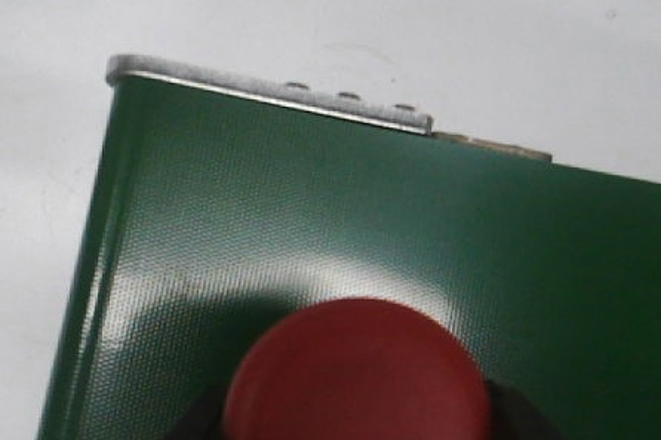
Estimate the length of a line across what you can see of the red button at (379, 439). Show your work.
Physical size: about 3.5 cm
Opposite edges: (227, 439), (488, 439)
Apparent size = 488 - 227 = 261 px
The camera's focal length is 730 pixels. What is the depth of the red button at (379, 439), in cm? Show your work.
Distance from the camera = focal length * physical size / apparent size = 730 * 3.5 / 261 = 9.8 cm
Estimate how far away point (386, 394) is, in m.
0.096
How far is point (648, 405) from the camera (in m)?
0.184
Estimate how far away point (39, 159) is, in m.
0.237
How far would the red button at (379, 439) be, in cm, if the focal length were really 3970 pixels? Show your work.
Distance from the camera = focal length * physical size / apparent size = 3970 * 3.5 / 261 = 53.2 cm
